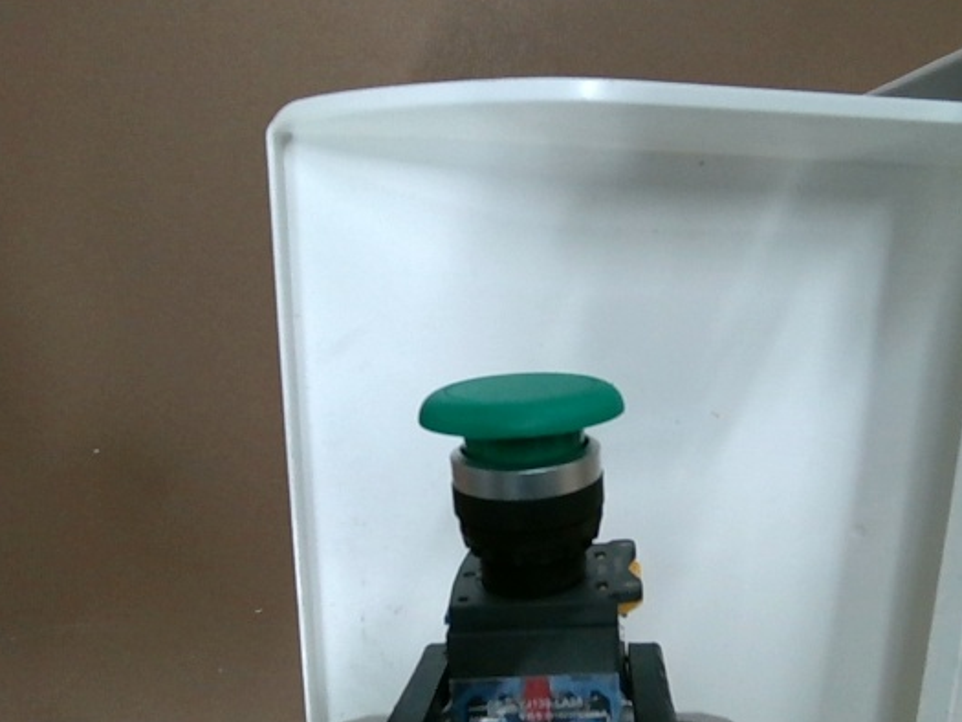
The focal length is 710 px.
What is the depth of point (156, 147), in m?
0.266
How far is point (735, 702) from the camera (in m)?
0.270
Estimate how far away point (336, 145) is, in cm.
19.4
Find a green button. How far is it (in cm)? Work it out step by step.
Location: (521, 420)
Endpoints: (426, 427), (620, 414)
Apparent span = √((620 − 426)² + (427 − 414)²) = 194 px
Actual span ≈ 3.7 cm
Depth = focal length × actual span / apparent span = 710 × 3.7 / 194 = 13.5 cm
